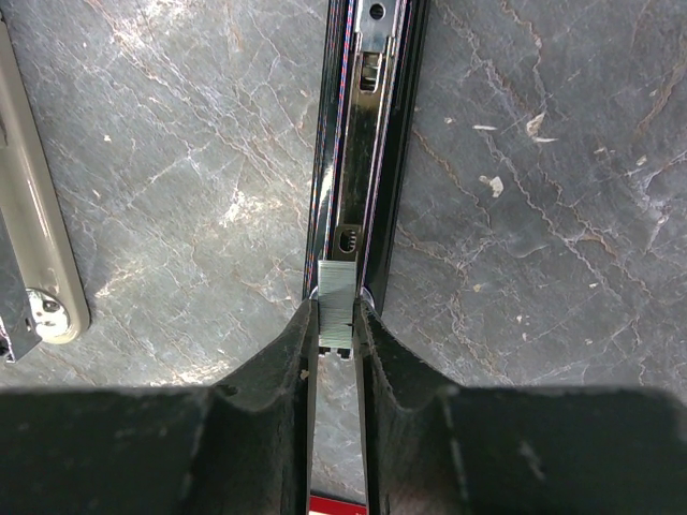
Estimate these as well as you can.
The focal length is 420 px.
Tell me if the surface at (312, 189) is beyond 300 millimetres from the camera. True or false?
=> False
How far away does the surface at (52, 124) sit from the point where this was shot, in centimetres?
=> About 16.8 centimetres
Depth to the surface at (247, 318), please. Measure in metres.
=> About 0.204 metres
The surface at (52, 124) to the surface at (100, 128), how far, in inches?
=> About 0.8 inches
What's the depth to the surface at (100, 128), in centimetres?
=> About 16.7 centimetres
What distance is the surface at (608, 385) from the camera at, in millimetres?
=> About 200 millimetres
